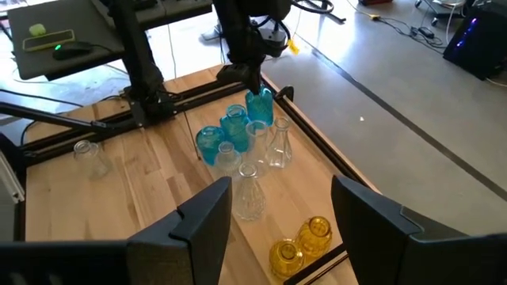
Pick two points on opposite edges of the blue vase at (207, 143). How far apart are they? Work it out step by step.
True size ≈ 7.6 cm
Opposite edges: (202, 156), (215, 126)
Apparent size = sqrt((215 - 202)^2 + (156 - 126)^2) = 33 px
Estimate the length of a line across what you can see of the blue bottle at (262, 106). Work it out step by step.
True size ≈ 6.1 cm
Opposite edges: (246, 106), (272, 106)
Apparent size = 272 - 246 = 26 px
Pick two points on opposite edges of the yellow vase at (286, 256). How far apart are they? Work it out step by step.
True size ≈ 5.5 cm
Opposite edges: (271, 265), (300, 250)
Apparent size = sqrt((300 - 271)^2 + (265 - 250)^2) = 33 px
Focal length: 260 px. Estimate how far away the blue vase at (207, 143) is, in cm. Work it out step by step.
Distance = focal length * true size / apparent size = 260 * 7.6 / 33 = 59.9 cm
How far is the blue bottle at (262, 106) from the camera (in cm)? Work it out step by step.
Distance = focal length * true size / apparent size = 260 * 6.1 / 26 = 61.0 cm
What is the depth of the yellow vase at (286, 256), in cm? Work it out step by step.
Distance = focal length * true size / apparent size = 260 * 5.5 / 33 = 43.3 cm
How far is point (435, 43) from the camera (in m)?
2.718
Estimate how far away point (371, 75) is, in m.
2.368
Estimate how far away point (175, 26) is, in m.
2.988
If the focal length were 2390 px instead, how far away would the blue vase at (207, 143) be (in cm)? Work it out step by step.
Distance = focal length * true size / apparent size = 2390 * 7.6 / 33 = 550.4 cm
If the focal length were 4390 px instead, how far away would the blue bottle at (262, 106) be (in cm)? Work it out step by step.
Distance = focal length * true size / apparent size = 4390 * 6.1 / 26 = 1030.0 cm
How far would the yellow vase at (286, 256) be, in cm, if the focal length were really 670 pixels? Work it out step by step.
Distance = focal length * true size / apparent size = 670 * 5.5 / 33 = 111.7 cm
